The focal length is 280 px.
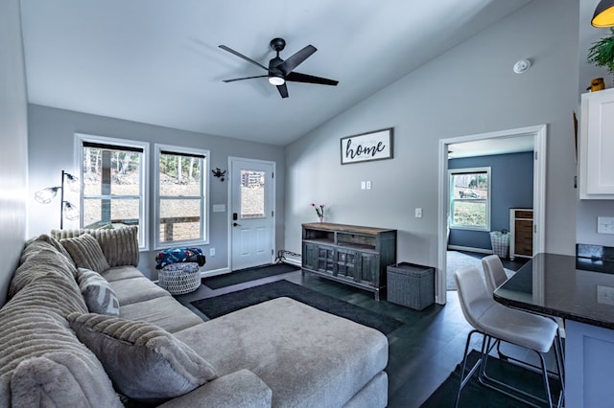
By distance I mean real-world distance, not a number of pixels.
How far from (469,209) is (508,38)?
502cm

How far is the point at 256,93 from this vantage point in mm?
3791

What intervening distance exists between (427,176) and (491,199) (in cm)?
426

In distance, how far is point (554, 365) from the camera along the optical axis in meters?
2.24

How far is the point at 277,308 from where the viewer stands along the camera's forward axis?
2.00 meters

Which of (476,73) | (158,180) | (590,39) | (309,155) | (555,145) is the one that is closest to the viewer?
(590,39)

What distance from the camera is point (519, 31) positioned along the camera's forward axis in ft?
9.68

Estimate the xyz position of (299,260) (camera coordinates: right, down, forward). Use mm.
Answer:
(-140, 1107, 5418)

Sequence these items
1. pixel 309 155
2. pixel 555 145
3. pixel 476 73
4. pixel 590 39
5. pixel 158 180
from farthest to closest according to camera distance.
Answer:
pixel 309 155 > pixel 158 180 > pixel 476 73 > pixel 555 145 > pixel 590 39

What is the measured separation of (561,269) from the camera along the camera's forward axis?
1773 mm

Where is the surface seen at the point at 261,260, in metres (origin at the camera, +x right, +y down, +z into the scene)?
(-0.88, 1.11, 5.41)

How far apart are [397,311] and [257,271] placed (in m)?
2.60

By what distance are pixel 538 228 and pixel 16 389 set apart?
3715 millimetres

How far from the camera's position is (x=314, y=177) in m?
5.15

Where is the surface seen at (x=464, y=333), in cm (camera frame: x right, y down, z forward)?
(154, 126, 272)

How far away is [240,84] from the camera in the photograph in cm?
355

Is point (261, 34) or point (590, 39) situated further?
point (261, 34)

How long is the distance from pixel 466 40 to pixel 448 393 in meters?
3.66

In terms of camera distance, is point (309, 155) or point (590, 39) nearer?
point (590, 39)

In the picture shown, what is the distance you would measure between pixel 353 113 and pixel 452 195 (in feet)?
14.8

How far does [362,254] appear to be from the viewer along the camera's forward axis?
3.82m

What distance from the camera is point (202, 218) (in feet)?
15.4
